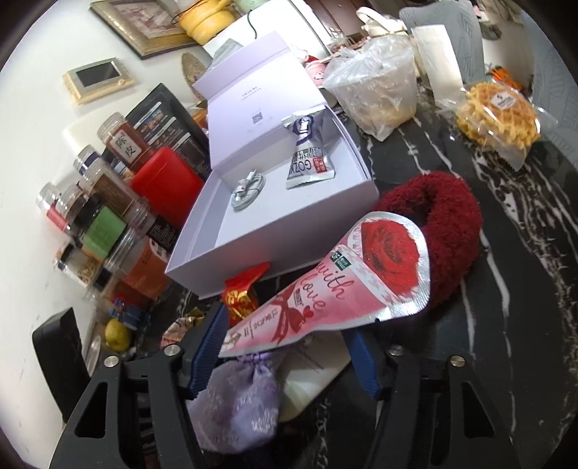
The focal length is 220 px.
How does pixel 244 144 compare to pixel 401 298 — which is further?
pixel 244 144

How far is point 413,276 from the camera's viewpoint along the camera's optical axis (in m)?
0.088

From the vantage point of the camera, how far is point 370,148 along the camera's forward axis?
9.76 inches

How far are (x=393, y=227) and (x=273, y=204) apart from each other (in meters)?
0.193

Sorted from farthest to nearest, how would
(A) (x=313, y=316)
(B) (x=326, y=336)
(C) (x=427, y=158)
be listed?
(C) (x=427, y=158)
(B) (x=326, y=336)
(A) (x=313, y=316)

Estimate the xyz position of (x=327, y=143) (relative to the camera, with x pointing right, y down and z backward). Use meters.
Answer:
(0.064, -0.153, -0.303)

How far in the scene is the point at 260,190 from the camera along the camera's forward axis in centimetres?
32.6

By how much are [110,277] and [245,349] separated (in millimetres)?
295

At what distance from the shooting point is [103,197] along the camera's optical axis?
0.250 m

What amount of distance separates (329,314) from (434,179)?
0.104 meters

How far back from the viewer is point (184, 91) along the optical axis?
0.660m

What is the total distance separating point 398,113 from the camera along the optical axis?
0.720 ft

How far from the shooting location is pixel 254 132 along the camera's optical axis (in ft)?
1.058

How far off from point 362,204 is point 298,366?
0.115 m

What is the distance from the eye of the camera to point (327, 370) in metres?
0.120

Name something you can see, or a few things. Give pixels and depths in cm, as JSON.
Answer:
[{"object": "pink rose pouch", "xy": [325, 292], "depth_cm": 10.9}]

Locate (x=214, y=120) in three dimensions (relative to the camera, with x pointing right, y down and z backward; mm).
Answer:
(-141, -256, -384)

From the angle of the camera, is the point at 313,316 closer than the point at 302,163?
Yes
